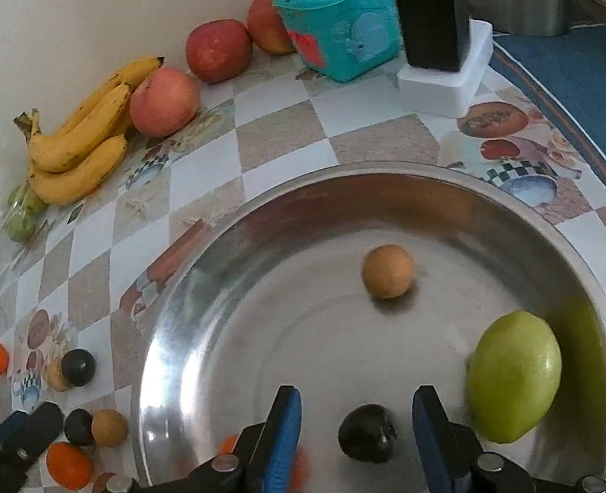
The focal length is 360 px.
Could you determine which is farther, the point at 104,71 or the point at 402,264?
the point at 104,71

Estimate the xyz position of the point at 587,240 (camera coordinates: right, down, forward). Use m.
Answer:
(0.155, -0.010, 0.152)

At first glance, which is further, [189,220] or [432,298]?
[189,220]

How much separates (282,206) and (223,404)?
0.373ft

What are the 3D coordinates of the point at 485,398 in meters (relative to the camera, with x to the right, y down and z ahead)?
(0.070, 0.057, 0.115)

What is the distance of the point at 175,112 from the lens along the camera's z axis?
314 millimetres

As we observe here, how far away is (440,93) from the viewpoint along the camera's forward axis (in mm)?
216

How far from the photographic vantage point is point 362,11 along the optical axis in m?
0.232

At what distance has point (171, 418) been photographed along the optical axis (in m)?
0.171

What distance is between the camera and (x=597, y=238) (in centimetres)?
15.0

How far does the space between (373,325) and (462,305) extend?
46 mm

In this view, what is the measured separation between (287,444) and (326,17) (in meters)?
0.270

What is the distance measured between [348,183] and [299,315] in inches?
2.96

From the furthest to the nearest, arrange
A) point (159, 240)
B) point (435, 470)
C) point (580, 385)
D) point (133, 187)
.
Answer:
1. point (133, 187)
2. point (159, 240)
3. point (580, 385)
4. point (435, 470)

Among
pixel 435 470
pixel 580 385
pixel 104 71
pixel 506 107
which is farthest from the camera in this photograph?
pixel 104 71

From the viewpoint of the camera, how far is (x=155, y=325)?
18.4cm

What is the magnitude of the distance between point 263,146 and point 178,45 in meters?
0.256

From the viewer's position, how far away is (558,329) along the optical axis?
128 mm

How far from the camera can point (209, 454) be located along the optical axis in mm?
167

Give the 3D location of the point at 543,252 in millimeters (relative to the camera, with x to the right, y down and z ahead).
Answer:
(107, -1, 134)

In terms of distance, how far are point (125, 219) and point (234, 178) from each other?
0.380 feet

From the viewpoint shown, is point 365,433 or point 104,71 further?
point 104,71

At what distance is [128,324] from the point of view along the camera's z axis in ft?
0.780
